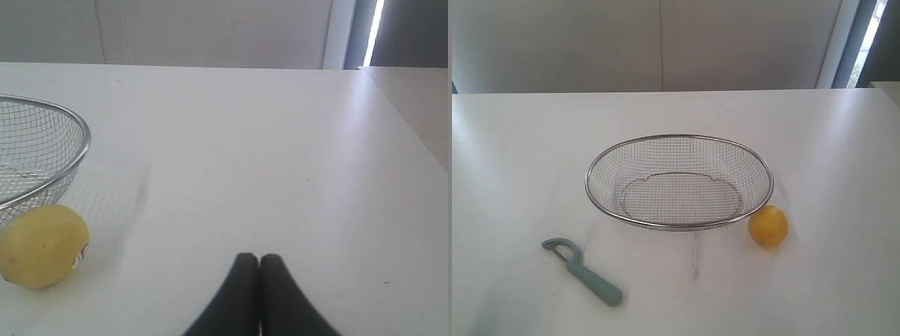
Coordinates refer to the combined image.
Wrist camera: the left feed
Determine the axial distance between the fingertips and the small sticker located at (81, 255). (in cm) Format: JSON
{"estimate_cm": 18.4}
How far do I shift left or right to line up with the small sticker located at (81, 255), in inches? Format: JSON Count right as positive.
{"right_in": -5.5}
